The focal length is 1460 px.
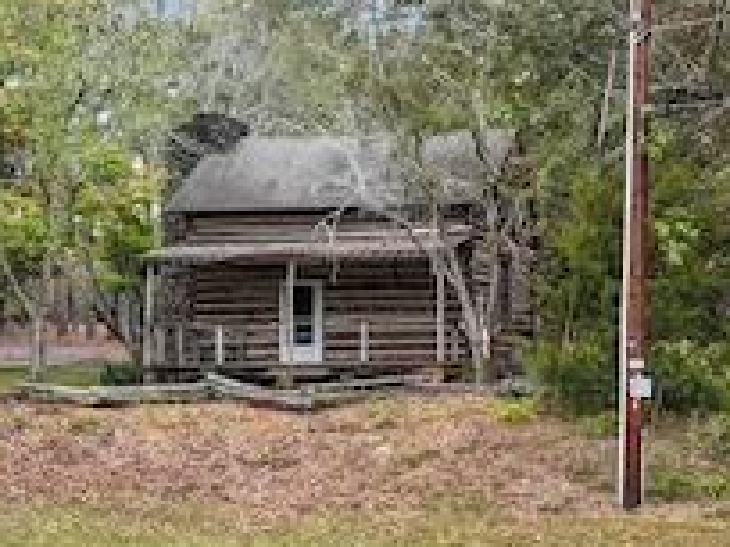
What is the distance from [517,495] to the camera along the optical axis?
1968cm

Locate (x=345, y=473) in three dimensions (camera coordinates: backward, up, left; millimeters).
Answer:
(-21066, -2895, 290)

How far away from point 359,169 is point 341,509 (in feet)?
37.5

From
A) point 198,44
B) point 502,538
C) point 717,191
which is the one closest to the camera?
point 502,538

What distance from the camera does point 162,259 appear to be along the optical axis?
30121 millimetres

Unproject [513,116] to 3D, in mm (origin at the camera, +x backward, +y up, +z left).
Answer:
(-25724, 2752, -2589)

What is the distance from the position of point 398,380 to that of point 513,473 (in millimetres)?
6685

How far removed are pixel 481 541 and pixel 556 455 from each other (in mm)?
3734

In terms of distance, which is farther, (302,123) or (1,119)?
(302,123)

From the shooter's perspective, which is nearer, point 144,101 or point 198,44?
point 144,101

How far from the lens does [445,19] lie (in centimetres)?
2810

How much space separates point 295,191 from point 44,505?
13.1m

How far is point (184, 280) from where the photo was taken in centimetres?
3300

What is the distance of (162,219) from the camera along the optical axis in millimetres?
32246

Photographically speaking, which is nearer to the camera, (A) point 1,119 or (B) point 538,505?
(B) point 538,505

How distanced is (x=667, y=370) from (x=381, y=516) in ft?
18.1

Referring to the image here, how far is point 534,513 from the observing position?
18967 millimetres

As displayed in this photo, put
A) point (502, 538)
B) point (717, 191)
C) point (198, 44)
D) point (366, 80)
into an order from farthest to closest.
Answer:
point (198, 44) > point (366, 80) > point (717, 191) > point (502, 538)

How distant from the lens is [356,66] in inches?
1159

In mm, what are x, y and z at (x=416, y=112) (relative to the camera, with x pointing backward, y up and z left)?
(-27982, 3069, -980)

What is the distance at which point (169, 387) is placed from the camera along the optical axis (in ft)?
84.3

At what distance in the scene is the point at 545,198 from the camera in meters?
25.3

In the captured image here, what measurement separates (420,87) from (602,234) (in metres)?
7.25
